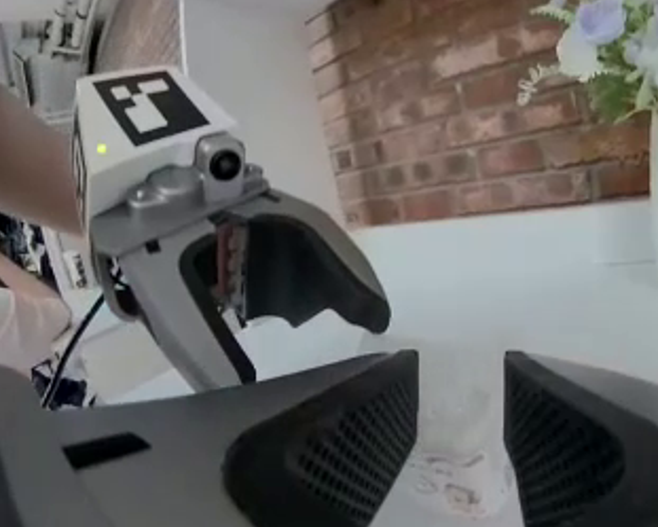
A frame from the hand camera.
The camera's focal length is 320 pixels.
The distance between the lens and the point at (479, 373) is 25.5 cm.
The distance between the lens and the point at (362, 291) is 17.6 cm.
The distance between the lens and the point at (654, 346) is 16.9 cm.
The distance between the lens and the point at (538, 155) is 38.8 cm.
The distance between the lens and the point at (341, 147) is 68.4 cm.
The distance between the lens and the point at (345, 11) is 55.1 cm.
